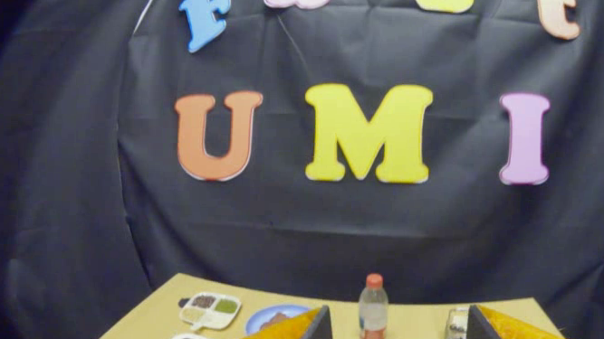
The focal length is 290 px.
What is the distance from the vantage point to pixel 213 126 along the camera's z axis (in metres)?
0.920

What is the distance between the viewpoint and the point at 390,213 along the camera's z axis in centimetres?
81.3

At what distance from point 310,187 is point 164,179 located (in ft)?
1.795

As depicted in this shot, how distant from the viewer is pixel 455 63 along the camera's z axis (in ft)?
2.318

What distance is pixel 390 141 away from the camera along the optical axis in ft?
2.584

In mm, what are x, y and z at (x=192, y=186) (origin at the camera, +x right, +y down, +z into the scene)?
(-385, 59, 951)

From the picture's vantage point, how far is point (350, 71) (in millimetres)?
795

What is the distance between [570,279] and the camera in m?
0.606

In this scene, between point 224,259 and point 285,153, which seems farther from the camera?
point 224,259

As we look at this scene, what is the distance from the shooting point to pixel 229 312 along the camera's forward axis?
682 millimetres

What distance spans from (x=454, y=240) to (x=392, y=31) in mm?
758

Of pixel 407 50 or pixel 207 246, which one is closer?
pixel 407 50

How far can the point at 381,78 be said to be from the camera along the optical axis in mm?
772

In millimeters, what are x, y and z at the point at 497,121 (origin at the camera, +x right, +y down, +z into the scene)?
(537, -168, 678)

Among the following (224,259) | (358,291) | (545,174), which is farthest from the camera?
(224,259)

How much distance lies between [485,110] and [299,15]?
0.673 meters

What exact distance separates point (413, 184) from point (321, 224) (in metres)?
0.308

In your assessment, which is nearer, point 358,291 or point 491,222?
point 491,222

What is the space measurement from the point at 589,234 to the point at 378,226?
0.728 meters

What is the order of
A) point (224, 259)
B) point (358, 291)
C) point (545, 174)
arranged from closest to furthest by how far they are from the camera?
1. point (545, 174)
2. point (358, 291)
3. point (224, 259)

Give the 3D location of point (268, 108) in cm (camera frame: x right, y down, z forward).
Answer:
(-11.1, -21.1, 87.5)

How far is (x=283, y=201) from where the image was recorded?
0.891 meters
